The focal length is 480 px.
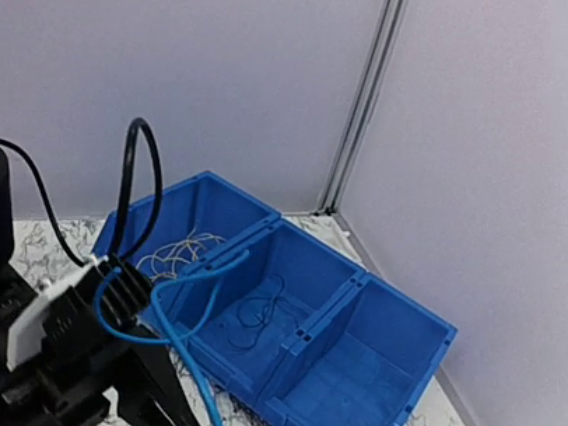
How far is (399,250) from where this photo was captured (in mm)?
832

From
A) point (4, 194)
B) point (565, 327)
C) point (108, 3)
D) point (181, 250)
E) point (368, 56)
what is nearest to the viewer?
point (4, 194)

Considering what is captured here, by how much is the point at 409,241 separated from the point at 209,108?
0.414m

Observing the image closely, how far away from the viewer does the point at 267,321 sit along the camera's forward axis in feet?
2.263

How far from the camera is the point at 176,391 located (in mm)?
235

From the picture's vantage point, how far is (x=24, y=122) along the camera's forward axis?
708mm

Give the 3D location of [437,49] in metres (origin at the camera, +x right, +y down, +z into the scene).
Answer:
(0.254, -0.265, 0.737)

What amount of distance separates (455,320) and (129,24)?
67.8 centimetres

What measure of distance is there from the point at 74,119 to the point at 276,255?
401 mm

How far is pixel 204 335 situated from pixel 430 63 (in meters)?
0.554

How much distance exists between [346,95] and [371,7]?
0.587ft

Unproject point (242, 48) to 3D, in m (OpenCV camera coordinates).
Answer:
(-0.065, -0.277, 0.782)

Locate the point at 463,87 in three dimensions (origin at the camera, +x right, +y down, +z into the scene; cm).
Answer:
(27.5, -19.0, 68.6)

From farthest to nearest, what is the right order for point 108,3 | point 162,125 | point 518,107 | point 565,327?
point 162,125 → point 108,3 → point 518,107 → point 565,327

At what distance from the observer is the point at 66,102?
720 millimetres

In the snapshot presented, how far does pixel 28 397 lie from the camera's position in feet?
0.641

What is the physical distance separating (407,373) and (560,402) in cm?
23.1

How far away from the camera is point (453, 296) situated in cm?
70.7

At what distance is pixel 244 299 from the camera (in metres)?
0.716

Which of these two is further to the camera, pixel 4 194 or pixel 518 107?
pixel 518 107

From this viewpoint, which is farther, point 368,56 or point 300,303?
point 368,56

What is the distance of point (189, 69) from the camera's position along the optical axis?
768 millimetres

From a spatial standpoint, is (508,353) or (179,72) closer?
(508,353)
